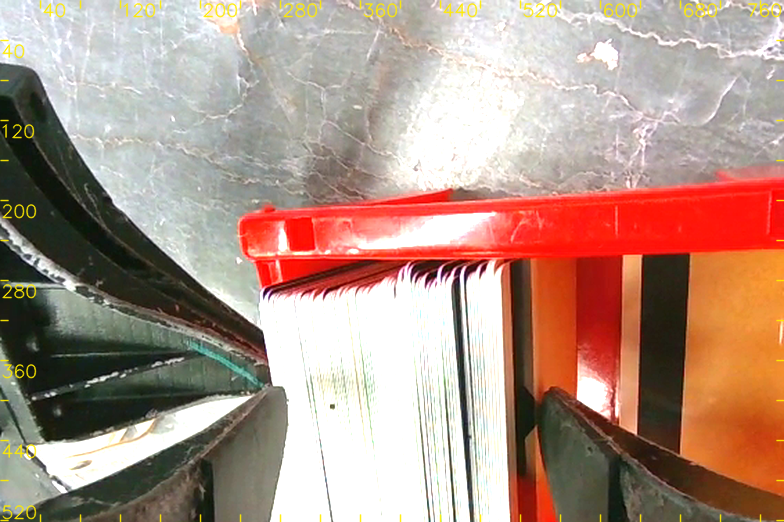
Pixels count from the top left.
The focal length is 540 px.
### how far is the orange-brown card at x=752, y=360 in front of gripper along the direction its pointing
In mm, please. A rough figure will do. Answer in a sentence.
The along-axis distance from the fingertips to the orange-brown card at x=752, y=360 works out to 12 mm.

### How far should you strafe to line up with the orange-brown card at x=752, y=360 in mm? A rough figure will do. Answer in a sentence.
In the left-right direction, the orange-brown card at x=752, y=360 is displaced from the claw by 101 mm to the right.

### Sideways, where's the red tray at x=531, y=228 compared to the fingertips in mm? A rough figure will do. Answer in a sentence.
Compared with the fingertips, the red tray at x=531, y=228 sits off to the side by 23 mm to the right.

